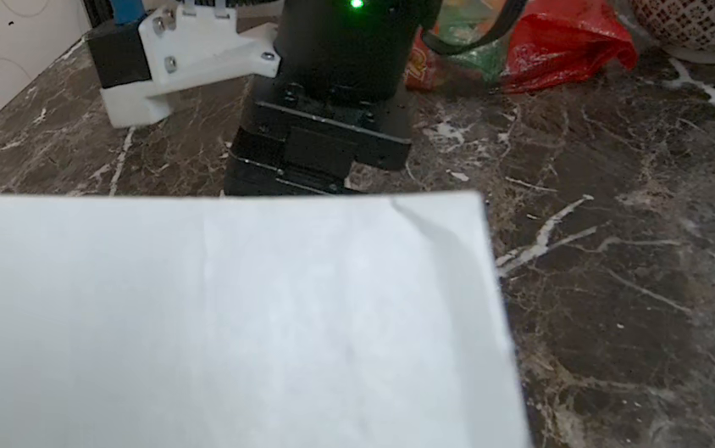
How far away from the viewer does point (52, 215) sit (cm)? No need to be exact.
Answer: Depth: 7 cm.
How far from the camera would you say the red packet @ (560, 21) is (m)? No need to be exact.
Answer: The camera is 0.43 m from the red packet @ (560, 21).
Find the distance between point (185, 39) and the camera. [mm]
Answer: 243 mm.
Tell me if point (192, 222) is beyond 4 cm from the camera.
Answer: Yes
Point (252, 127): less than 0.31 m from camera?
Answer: Yes
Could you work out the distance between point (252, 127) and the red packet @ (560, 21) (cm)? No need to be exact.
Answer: Close to 29 cm.
